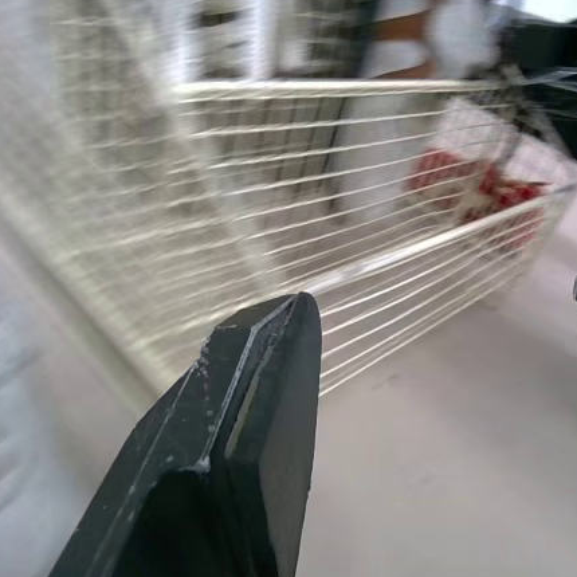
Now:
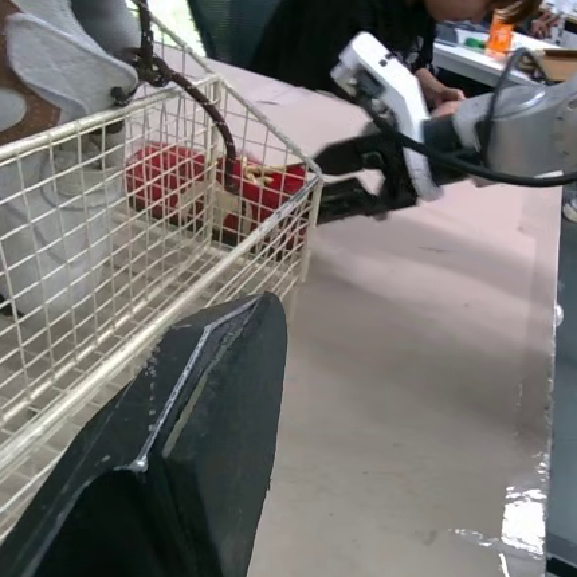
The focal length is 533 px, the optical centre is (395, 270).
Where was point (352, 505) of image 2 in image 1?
[533, 459]
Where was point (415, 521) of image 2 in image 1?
out of view
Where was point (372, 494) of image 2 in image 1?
[551, 459]
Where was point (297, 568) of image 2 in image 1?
[483, 482]
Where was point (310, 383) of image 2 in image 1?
[510, 359]
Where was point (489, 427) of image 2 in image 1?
out of view
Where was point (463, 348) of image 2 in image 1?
out of view
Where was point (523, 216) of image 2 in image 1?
out of view
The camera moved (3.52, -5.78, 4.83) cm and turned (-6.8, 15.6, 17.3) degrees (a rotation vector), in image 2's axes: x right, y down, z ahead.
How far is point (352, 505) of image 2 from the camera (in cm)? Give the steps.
Same point in image 1: (533, 459)
Lens distortion: small
With the camera's turn undone = (533, 459) rotated by (6.8, -15.6, -17.3) degrees = (422, 360)
Disparity in y = 360 - 505 = -145 px
Pixels from centre = 360 - 270 = 90 px
Depth = (focal length * move down - pixels from centre * move ahead) / disparity = (533 * (-5.78) - 90 * 4.83) / (-145) = (-3080.74 - 434.7) / (-145) = -3515.44 / (-145) = 24.2 cm
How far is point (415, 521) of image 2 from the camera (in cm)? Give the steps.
Same point in image 1: out of view, so can't triangulate
Depth by eye ≈ 24.2 cm
